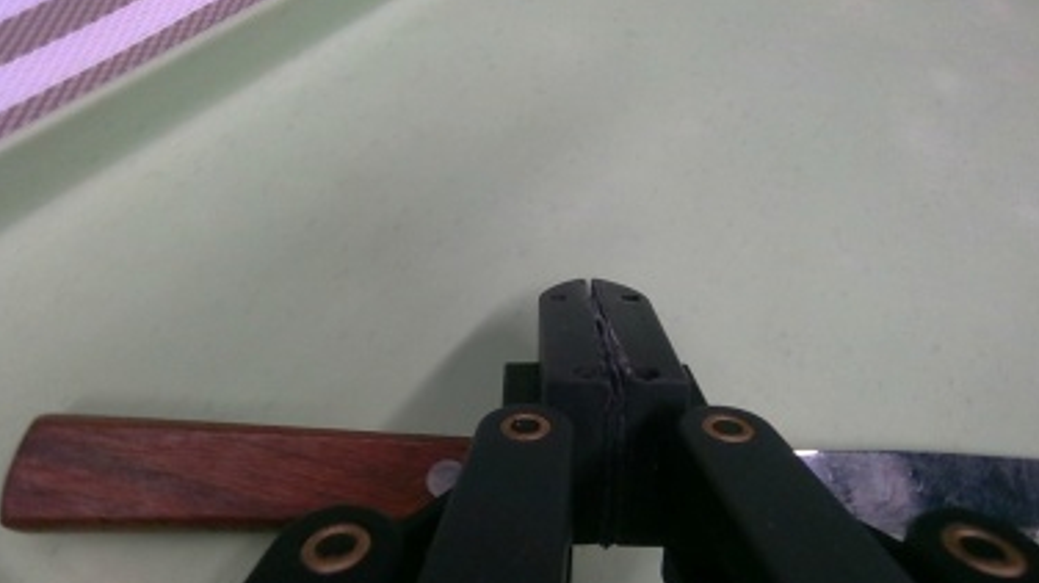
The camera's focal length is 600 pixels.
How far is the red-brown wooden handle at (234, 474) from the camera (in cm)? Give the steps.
Actual size: about 1.6 cm
Endpoints: (234, 426), (234, 526)
Apparent size = 526 - 426 = 100 px
Depth = focal length * actual size / apparent size = 600 * 1.6 / 100 = 9.6 cm
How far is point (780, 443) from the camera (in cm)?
6.7
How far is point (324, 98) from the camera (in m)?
0.134
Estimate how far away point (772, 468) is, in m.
0.062
